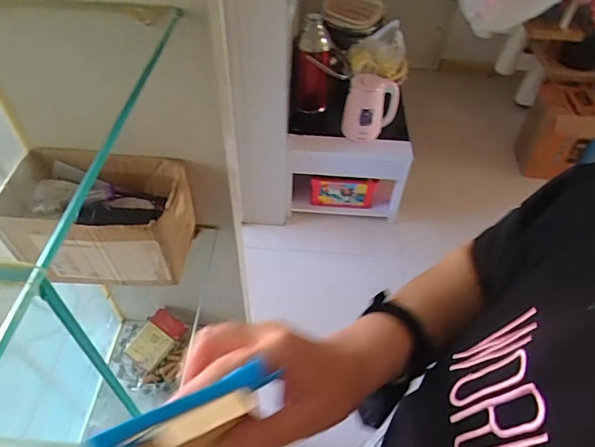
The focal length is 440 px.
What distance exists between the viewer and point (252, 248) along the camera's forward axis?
67.10 inches

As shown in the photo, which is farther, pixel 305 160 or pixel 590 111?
pixel 590 111

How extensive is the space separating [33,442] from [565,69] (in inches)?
92.19

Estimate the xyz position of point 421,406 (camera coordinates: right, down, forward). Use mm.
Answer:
(99, 146, 349)

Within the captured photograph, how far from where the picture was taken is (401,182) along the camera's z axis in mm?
1696

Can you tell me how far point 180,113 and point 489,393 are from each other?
377mm

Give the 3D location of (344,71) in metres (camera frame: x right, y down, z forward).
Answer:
(0.180, -0.583, 1.684)

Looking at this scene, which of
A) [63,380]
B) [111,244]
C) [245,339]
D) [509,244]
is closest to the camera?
[245,339]

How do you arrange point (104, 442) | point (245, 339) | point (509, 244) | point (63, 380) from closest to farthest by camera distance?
point (104, 442) → point (245, 339) → point (509, 244) → point (63, 380)

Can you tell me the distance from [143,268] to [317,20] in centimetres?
121.1

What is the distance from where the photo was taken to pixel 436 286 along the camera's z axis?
428 millimetres

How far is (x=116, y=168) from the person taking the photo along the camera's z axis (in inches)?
19.50

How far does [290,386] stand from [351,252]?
1469mm

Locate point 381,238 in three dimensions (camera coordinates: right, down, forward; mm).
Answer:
(334, 58, 1742)

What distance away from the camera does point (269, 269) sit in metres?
1.742

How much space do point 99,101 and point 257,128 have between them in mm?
1122

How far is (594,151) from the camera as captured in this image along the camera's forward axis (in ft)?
5.934

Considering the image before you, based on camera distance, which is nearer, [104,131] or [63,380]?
[104,131]

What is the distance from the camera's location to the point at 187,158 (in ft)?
1.629

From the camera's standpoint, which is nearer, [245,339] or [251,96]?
[245,339]

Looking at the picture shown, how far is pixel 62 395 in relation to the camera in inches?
24.67

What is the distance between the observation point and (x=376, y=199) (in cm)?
175.8

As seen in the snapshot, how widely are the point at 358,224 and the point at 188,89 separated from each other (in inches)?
54.60
